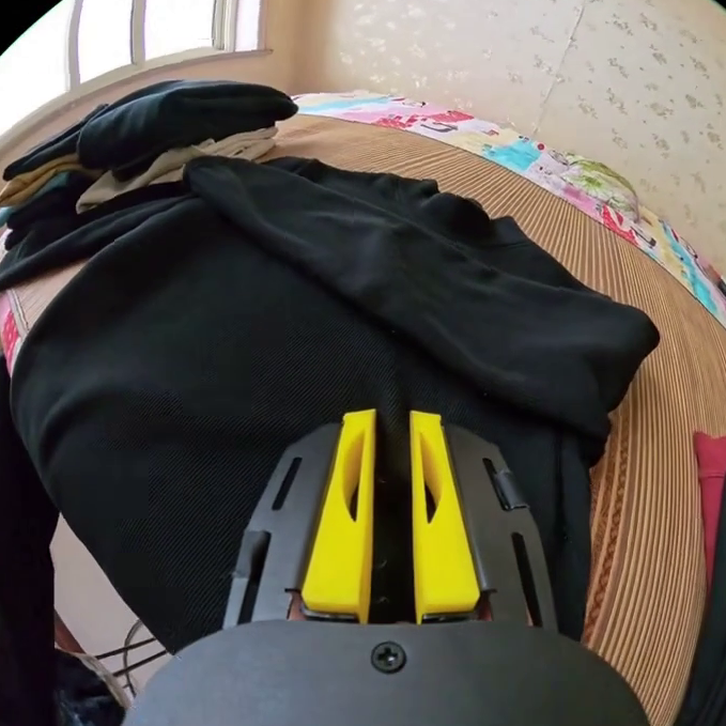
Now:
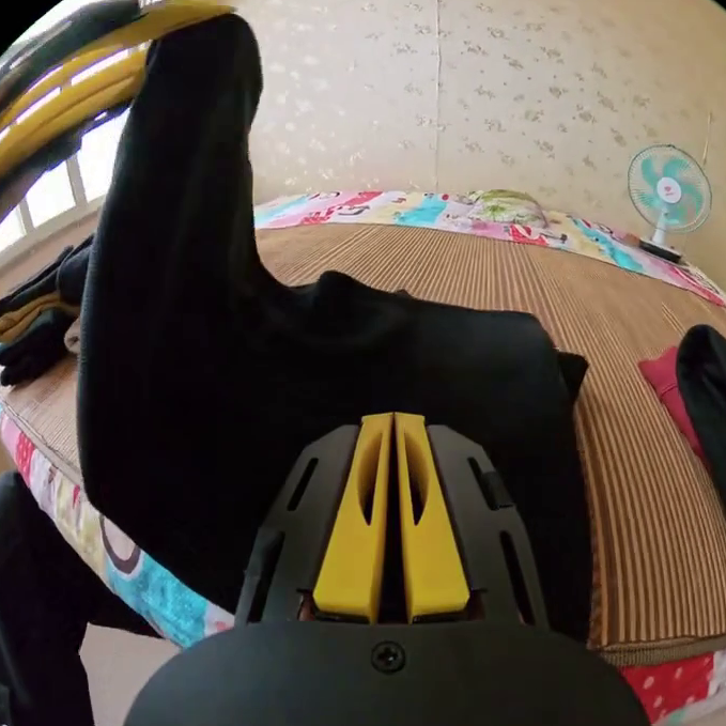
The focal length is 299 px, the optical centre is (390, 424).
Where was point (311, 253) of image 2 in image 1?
[380, 159]
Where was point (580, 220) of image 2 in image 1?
[669, 229]
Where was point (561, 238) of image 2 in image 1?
[650, 242]
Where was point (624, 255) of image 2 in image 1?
[704, 288]
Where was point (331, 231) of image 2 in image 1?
[410, 141]
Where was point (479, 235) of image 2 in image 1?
[570, 203]
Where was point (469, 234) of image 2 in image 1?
[560, 198]
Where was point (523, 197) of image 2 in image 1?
[623, 181]
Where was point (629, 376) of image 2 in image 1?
[680, 436]
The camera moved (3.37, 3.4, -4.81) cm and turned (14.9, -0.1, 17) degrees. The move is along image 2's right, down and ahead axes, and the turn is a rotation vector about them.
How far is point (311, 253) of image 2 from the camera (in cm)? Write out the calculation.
In image 1: (380, 159)
Lens distortion: too large to triangulate
Depth ~ 52.4 cm
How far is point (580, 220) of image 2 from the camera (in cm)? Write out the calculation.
In image 1: (669, 229)
Lens distortion: too large to triangulate
Depth ~ 95.0 cm
